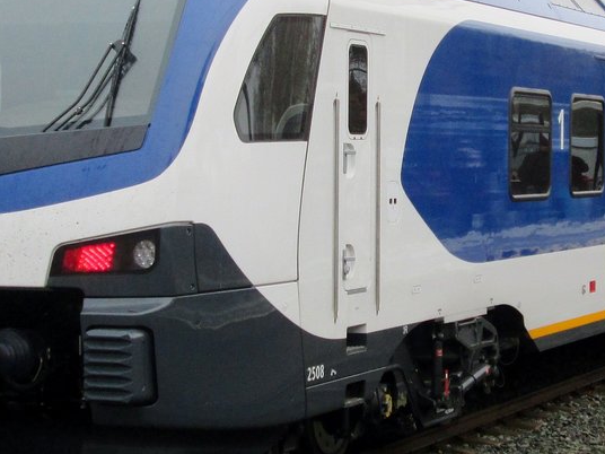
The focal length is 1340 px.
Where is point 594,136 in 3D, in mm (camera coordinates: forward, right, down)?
(10341, 2290, -714)

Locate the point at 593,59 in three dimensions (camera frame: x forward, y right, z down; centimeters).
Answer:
(1034, 228, -132)

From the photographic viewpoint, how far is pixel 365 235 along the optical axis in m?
7.38

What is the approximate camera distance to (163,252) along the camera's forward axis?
6182mm

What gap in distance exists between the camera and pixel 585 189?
403 inches

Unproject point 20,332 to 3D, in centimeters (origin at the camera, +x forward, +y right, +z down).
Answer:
(657, -134, 51)

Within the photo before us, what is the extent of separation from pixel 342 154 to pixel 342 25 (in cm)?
69

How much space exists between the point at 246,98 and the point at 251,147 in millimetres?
239

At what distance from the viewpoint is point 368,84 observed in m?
7.39

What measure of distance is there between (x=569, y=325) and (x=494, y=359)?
46.7 inches

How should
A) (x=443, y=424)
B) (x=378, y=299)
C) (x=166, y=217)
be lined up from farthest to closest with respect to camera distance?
1. (x=443, y=424)
2. (x=378, y=299)
3. (x=166, y=217)

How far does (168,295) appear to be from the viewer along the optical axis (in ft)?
20.3

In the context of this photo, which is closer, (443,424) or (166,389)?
(166,389)

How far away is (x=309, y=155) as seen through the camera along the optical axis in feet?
22.6

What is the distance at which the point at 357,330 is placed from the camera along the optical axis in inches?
290

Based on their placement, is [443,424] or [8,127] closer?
[8,127]

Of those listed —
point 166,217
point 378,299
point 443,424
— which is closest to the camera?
point 166,217

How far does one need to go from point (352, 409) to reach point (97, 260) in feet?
7.28

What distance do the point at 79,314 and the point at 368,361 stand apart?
177 centimetres

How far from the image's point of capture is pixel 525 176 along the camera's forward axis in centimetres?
924

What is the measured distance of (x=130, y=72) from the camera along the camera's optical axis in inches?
257

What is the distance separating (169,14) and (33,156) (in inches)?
37.3
